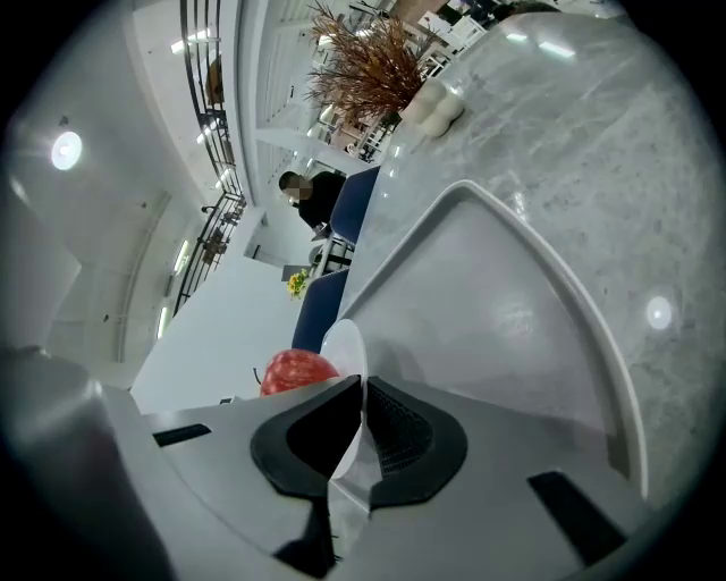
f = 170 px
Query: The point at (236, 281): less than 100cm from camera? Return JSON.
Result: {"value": false}
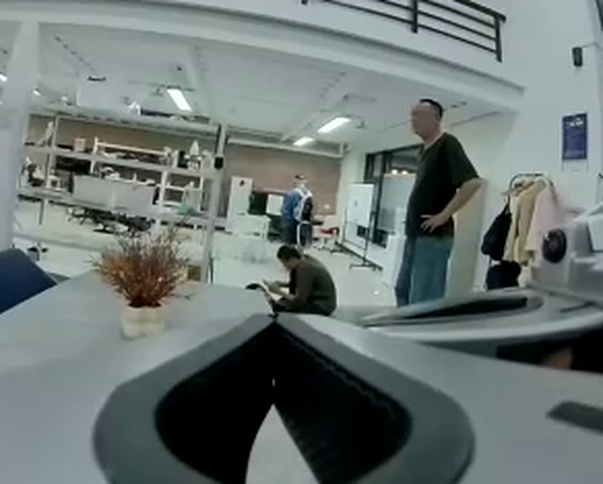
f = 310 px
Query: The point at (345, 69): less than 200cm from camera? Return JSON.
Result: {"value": false}
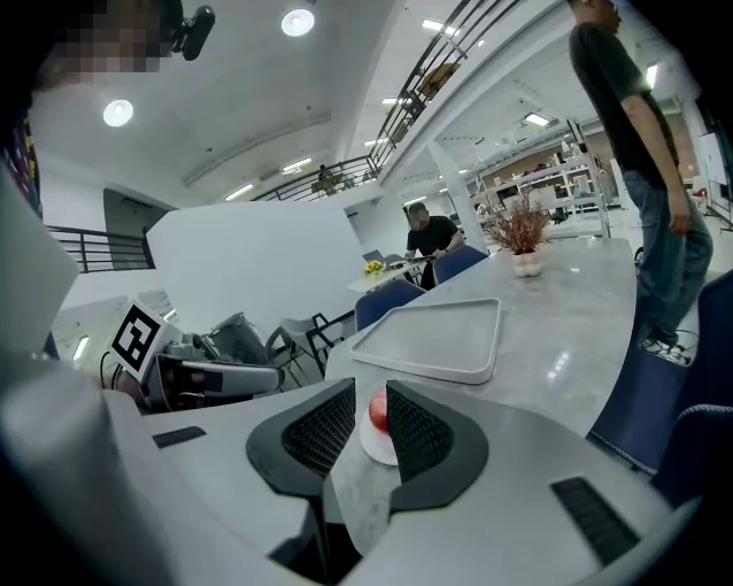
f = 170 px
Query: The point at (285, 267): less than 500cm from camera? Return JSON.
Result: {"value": true}
